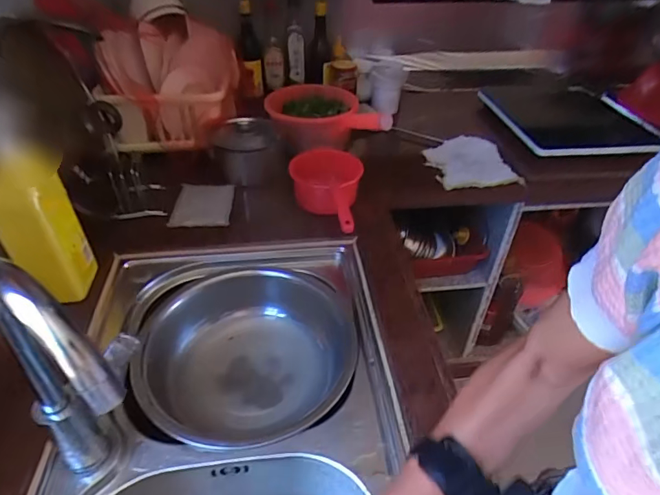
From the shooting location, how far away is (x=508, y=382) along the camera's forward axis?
0.355 meters

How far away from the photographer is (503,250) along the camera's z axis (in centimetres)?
114.2

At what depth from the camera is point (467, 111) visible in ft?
4.742

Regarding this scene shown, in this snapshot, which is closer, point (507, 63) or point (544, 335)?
point (544, 335)

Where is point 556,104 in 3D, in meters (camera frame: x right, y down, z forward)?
(0.809, -0.512, 1.549)

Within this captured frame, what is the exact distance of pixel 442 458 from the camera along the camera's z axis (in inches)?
13.36

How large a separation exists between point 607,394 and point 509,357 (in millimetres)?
156

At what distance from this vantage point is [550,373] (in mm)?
357

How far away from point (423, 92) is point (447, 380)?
1018 mm

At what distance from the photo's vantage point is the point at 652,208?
8.70 inches

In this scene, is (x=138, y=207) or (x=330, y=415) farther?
(x=138, y=207)

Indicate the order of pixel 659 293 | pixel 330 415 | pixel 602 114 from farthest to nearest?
pixel 602 114, pixel 330 415, pixel 659 293

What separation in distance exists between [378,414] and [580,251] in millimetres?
1595

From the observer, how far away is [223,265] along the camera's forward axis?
779mm

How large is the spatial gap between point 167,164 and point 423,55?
32.56 inches

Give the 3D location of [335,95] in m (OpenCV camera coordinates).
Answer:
(0.013, -0.386, 1.098)

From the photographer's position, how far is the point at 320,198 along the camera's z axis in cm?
83.0

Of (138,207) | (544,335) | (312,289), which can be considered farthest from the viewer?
(138,207)

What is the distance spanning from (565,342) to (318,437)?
321 millimetres

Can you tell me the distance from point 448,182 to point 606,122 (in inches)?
43.60

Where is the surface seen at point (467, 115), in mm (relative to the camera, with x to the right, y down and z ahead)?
(460, -441, 1453)

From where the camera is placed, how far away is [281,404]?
26.61 inches
